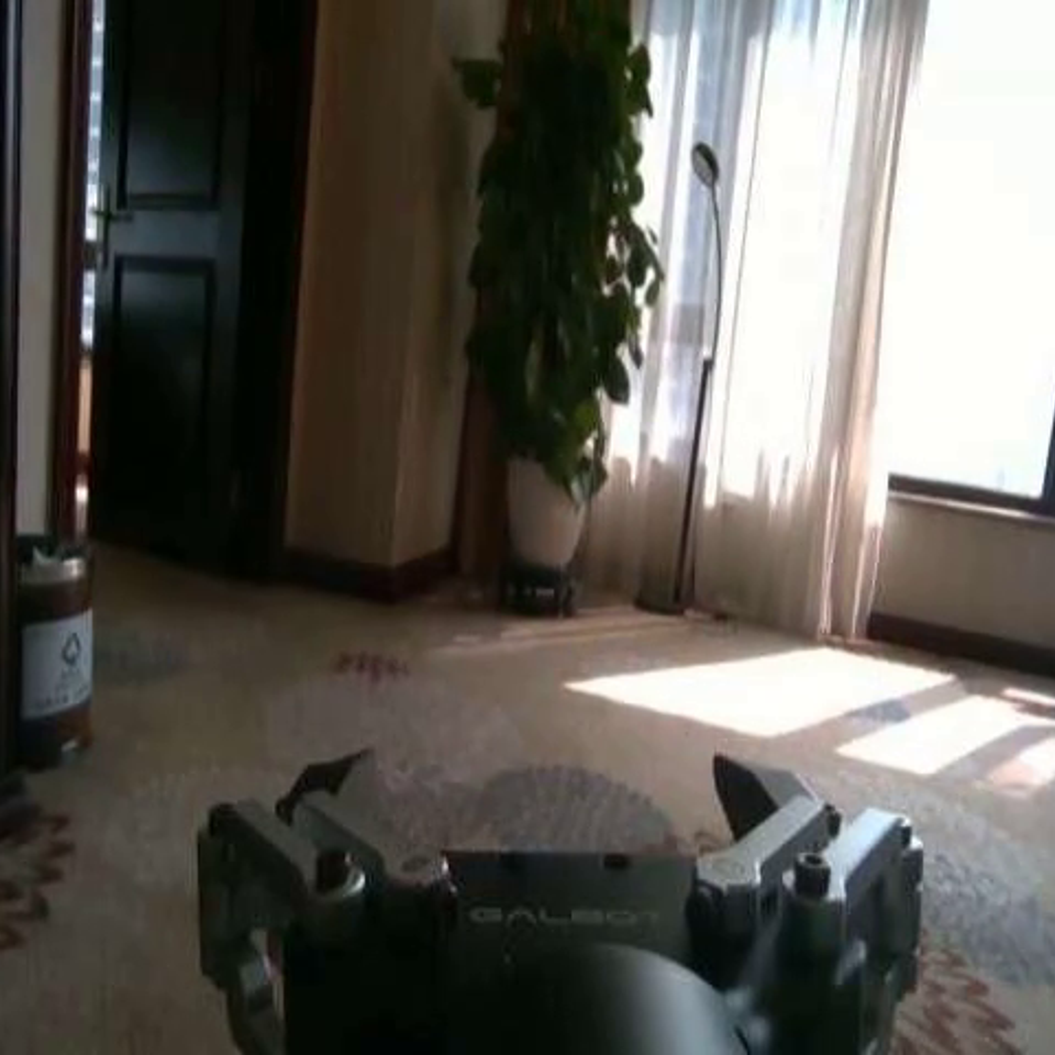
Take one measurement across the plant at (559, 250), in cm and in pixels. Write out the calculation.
True size ≈ 64.5 cm
Edge pixels: (474, 254), (654, 247)
Size in pixels = sqrt((654 - 474)^2 + (254 - 247)^2) = 180 px
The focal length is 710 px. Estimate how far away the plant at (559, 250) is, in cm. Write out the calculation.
Depth = focal length * true size / size in pixels = 710 * 64.5 / 180 = 254.4 cm
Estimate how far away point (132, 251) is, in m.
2.56
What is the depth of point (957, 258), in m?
2.92
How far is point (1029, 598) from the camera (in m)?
2.82
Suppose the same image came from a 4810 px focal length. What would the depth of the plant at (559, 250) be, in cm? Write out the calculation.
Depth = focal length * true size / size in pixels = 4810 * 64.5 / 180 = 1723.6 cm
